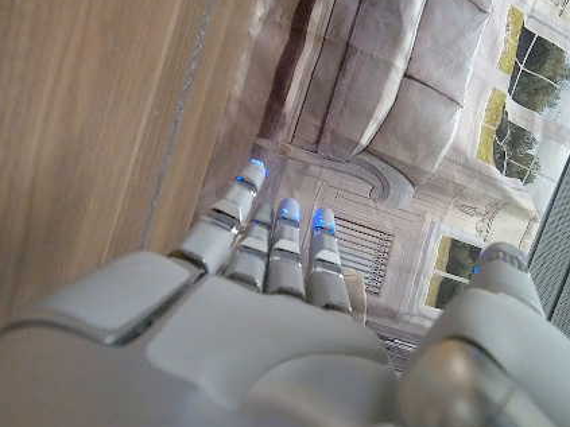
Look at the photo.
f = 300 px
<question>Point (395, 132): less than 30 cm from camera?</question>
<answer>no</answer>
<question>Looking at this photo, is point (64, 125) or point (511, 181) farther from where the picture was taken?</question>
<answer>point (511, 181)</answer>
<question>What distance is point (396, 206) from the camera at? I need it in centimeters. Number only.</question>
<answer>67.5</answer>
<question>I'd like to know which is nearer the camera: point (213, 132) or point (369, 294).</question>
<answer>point (213, 132)</answer>
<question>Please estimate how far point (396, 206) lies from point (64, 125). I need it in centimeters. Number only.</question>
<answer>61.9</answer>
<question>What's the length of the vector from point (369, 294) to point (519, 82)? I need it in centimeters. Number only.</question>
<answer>59.2</answer>
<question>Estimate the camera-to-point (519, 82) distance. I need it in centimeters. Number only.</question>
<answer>67.9</answer>
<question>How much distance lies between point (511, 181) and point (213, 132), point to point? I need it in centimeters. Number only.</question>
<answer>65.8</answer>
